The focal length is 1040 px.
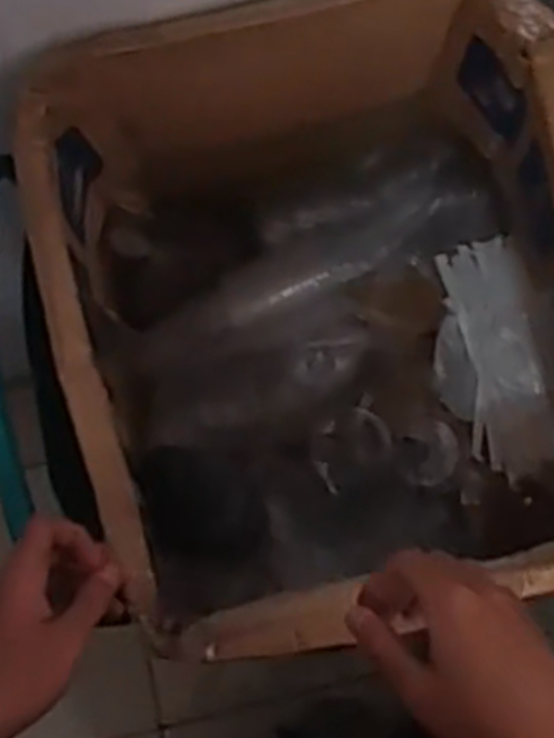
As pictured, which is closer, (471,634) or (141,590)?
(471,634)

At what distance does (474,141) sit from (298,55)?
7.19 inches

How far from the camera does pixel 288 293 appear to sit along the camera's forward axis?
1065 mm

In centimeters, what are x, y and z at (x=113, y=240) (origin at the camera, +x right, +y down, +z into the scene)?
(-15.3, -12.3, 98.5)

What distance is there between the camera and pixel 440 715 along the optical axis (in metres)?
0.51

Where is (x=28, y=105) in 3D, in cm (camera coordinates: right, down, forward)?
(-18.8, -20.1, 79.5)

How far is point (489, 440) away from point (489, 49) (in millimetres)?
412

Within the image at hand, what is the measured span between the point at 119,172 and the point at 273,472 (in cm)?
33.4

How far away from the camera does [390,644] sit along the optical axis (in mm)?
548

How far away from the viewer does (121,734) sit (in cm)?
141.5

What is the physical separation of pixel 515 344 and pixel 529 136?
30.6cm

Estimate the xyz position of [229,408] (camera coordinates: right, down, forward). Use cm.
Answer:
(-4.7, 3.9, 104.5)

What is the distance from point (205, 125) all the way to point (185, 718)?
903 millimetres

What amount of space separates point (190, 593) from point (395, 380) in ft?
1.07

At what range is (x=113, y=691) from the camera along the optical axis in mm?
1404

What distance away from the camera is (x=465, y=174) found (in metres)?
1.04

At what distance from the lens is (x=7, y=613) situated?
0.59 metres

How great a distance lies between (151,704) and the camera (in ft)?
4.77

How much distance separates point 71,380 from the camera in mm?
745
